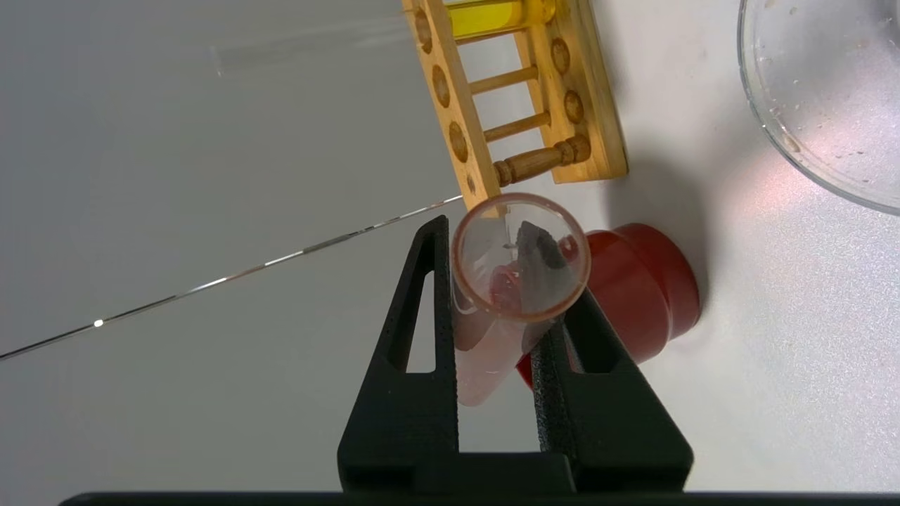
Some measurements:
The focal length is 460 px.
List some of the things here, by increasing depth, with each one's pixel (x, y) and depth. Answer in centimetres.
1. clear glass dish: [821, 78], 13.3 cm
2. red container: [646, 289], 22.7 cm
3. wooden test tube rack: [563, 69], 26.3 cm

